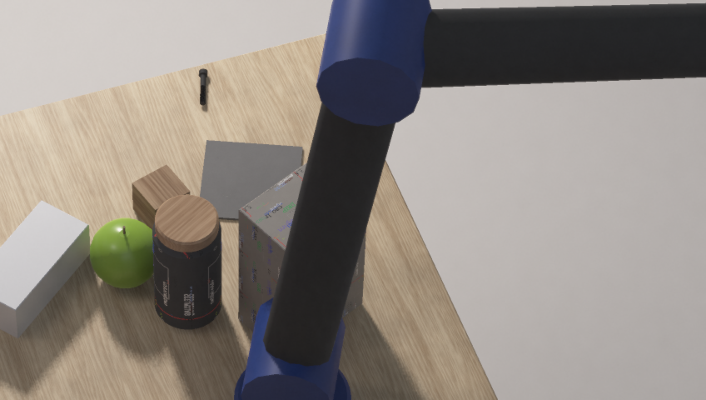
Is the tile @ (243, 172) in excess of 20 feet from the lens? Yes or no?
no
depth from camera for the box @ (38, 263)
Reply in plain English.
Somewhere near 10.5 feet.
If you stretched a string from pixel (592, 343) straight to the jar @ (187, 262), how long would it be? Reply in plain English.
About 3.2 feet apart.
